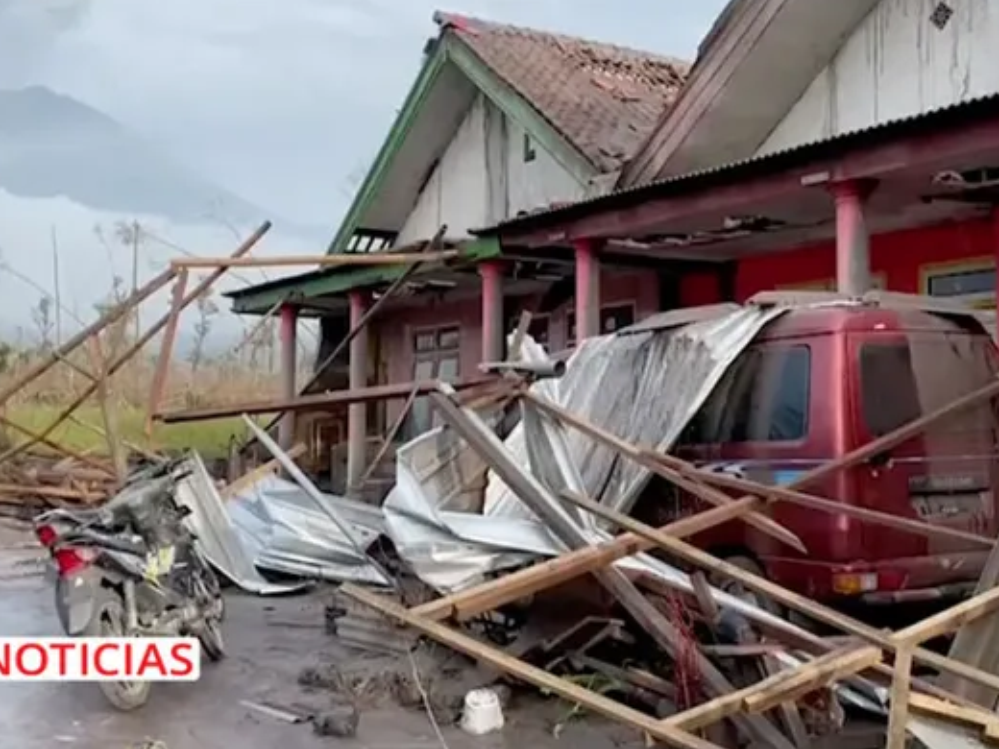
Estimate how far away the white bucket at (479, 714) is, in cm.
649.6
